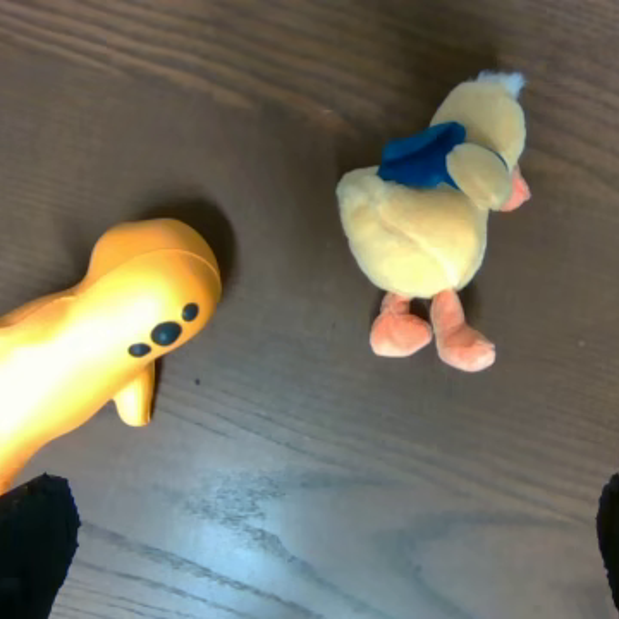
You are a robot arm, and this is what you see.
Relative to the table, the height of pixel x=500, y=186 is 0.073 m.
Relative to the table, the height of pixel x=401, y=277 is 0.049 m.
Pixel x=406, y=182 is 0.054 m above the table.
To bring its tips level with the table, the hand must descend 0.213 m.
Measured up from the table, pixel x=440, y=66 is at 0.000 m.
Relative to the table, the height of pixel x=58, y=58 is 0.000 m.
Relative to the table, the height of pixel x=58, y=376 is 0.061 m.
